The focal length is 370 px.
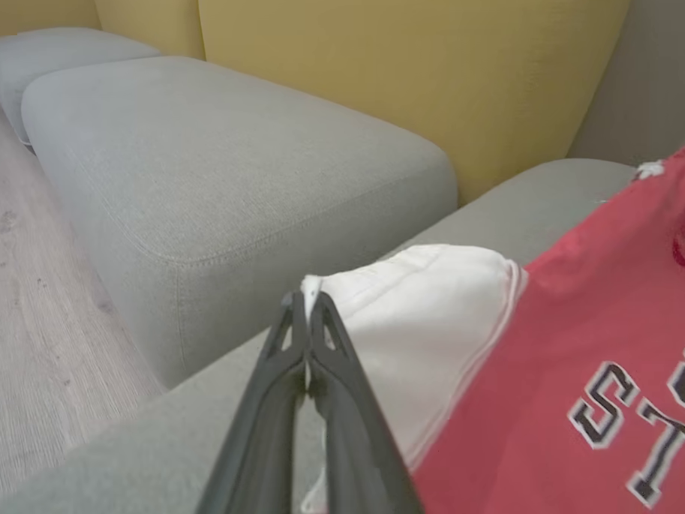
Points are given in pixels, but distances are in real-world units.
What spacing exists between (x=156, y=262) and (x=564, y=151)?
2.604 ft

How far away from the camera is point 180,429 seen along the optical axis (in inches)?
8.30

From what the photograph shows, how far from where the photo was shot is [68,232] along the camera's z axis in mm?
951

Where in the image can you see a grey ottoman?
[246,159]

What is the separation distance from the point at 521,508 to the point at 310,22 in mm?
964

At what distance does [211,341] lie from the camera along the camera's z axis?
1.354 feet

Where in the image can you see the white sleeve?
[418, 311]

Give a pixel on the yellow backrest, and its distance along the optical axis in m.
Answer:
[410, 55], 0.707 m

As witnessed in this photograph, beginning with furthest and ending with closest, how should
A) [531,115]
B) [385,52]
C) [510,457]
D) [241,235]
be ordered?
[385,52], [531,115], [241,235], [510,457]

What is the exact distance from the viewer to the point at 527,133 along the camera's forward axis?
2.169 ft

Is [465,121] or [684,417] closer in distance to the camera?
[684,417]

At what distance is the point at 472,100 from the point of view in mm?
659

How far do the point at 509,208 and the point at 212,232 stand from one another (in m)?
0.348

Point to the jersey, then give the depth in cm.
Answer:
(575, 347), 25.2 cm

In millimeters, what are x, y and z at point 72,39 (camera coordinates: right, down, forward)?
(-1123, -915, 1420)

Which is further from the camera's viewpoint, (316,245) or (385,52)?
(385,52)

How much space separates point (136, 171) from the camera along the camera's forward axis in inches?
19.58

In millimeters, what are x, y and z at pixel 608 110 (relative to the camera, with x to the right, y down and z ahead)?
(532, -293, 783)

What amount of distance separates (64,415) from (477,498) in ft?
2.190

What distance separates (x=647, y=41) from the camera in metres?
0.706

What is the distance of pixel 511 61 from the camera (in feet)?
1.969
